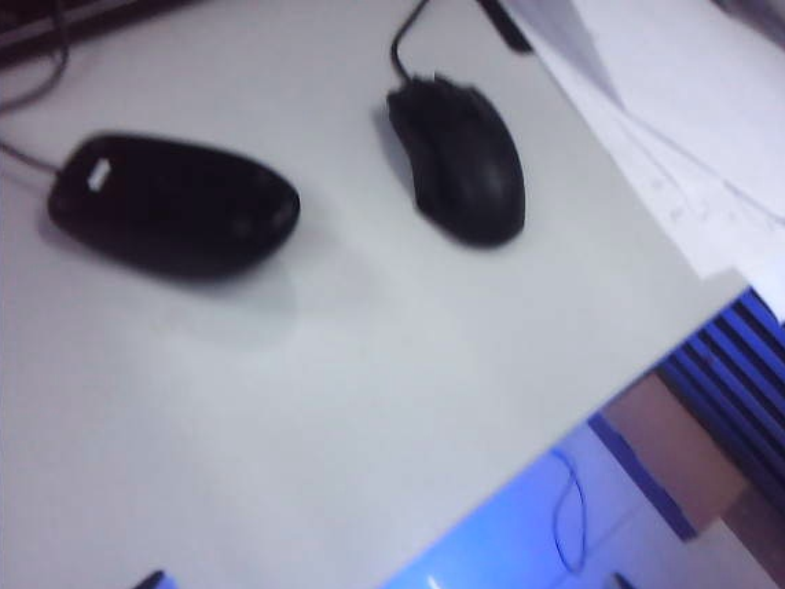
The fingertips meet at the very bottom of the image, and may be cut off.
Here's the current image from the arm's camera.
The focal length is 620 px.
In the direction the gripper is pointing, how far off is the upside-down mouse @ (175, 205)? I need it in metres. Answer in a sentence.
The axial distance from the jaws to the upside-down mouse @ (175, 205) is 0.199 metres.
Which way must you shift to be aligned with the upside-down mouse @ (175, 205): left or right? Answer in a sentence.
To reach the upside-down mouse @ (175, 205), the hand has to go left.
